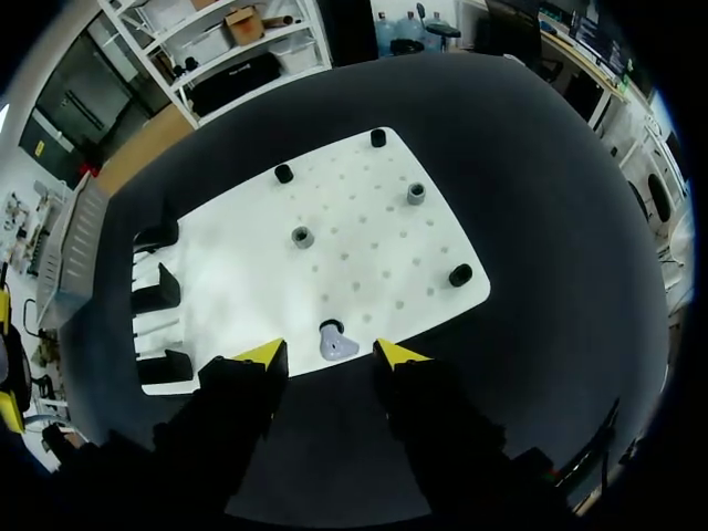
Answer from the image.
Operator: Which one's nearer, pixel (206, 277) or pixel (320, 356)?
Robot: pixel (320, 356)
Operator: Can you tell how far pixel (429, 197) is from the camera, in inches? Roughly is fine.
Robot: 6 inches
Operator: How far is pixel (290, 376) to pixel (320, 356), in inches? Roughly is fine.
Robot: 1 inch
